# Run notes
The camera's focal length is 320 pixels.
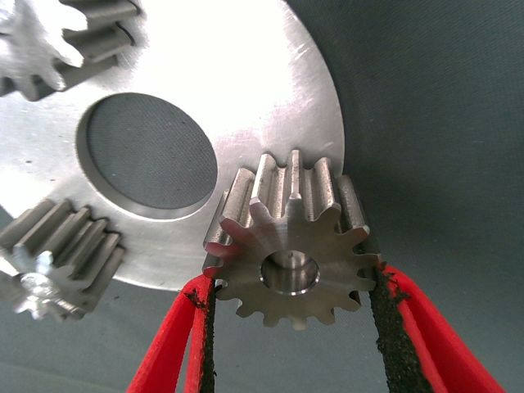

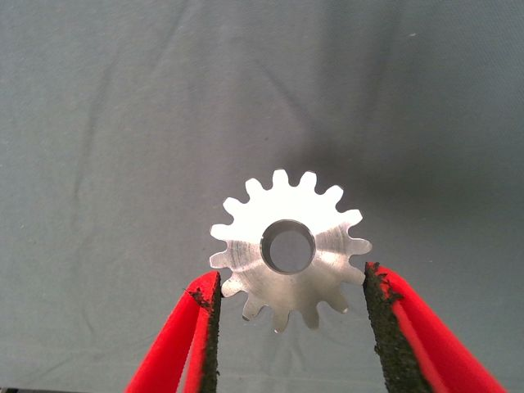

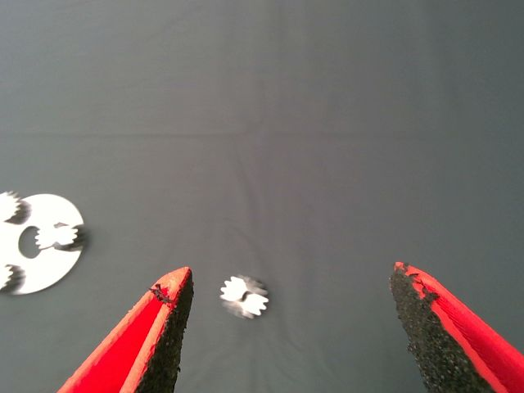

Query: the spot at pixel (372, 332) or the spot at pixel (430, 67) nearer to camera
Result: spot at pixel (372, 332)
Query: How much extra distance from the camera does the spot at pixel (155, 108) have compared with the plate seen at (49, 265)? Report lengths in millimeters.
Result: 85
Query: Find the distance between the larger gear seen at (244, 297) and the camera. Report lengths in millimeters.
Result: 403
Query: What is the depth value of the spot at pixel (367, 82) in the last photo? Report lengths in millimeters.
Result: 515
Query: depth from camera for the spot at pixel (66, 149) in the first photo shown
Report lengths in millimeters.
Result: 107
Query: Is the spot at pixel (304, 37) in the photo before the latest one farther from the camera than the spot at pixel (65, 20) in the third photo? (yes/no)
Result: No.
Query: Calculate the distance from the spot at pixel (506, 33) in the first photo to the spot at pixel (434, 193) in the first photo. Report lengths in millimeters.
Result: 54
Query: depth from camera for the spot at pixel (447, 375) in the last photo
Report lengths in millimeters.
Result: 69
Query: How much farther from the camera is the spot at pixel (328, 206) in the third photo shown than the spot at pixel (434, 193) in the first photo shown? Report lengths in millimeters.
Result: 333
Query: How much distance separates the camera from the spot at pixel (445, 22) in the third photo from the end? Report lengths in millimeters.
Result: 87
